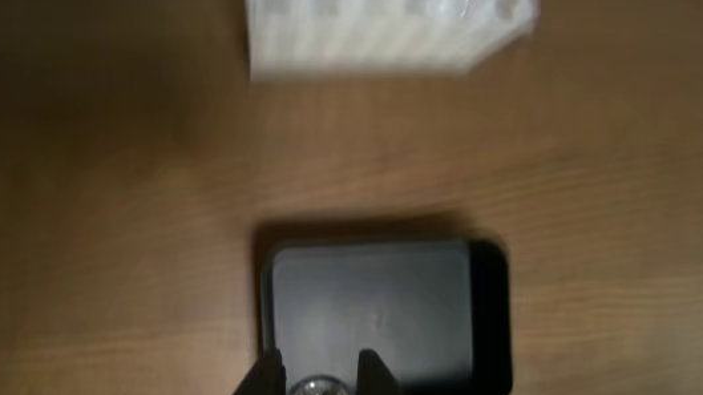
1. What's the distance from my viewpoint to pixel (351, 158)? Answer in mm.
347 millimetres
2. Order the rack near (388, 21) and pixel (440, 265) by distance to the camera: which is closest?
the rack near (388, 21)
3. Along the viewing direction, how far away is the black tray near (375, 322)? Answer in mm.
342 millimetres
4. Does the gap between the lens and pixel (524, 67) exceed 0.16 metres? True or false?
true
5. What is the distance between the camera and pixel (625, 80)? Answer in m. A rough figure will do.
0.41 metres
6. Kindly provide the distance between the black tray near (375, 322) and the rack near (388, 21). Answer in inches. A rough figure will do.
9 inches
